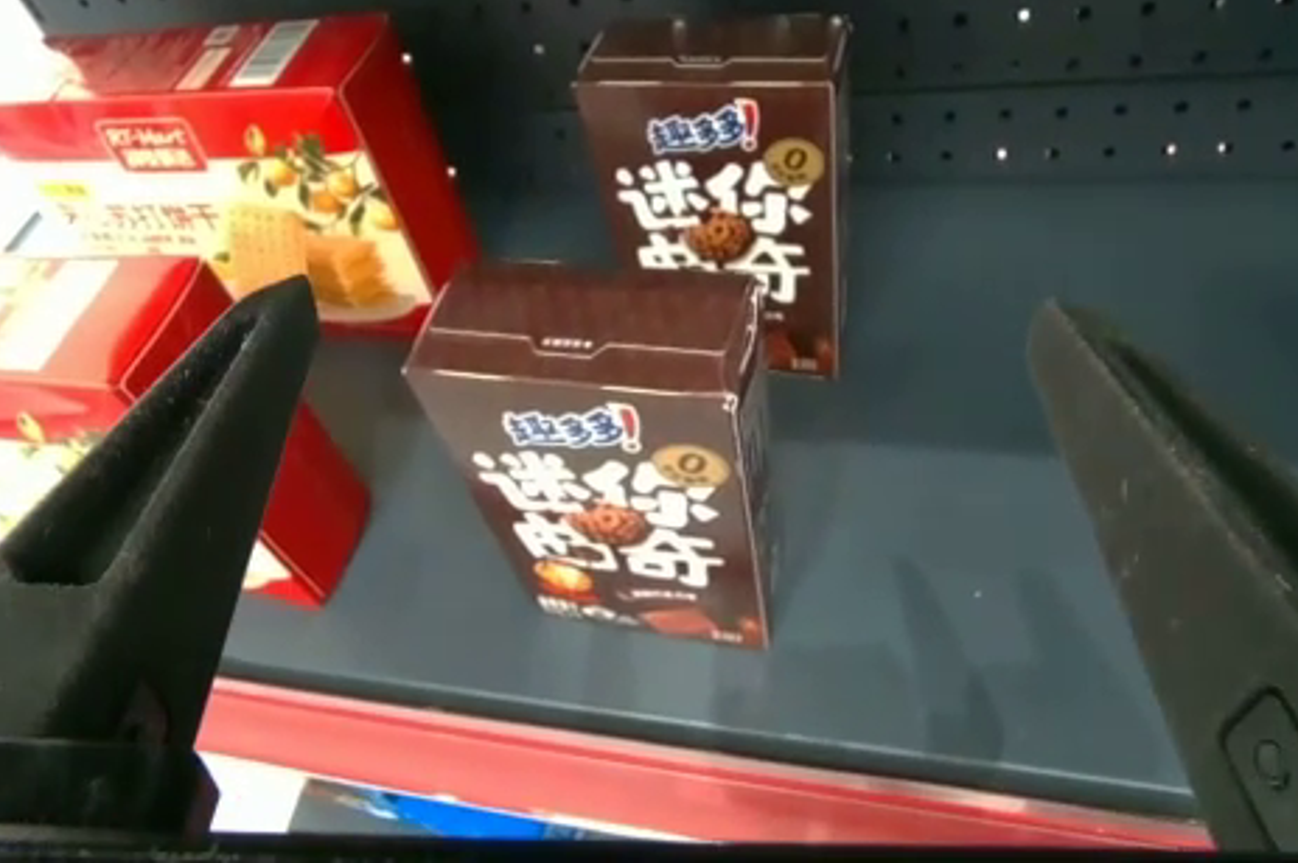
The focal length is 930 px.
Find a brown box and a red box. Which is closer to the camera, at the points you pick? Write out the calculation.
Brown box: pixel (584, 371), depth ≈ 23.0 cm
Red box: pixel (222, 144), depth ≈ 37.8 cm
Compare the depths: 23.0 < 37.8
Closer: brown box
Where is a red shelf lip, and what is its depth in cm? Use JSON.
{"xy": [696, 794], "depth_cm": 31.9}
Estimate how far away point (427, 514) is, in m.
0.399
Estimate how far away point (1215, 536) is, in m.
0.083
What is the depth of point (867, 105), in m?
0.448
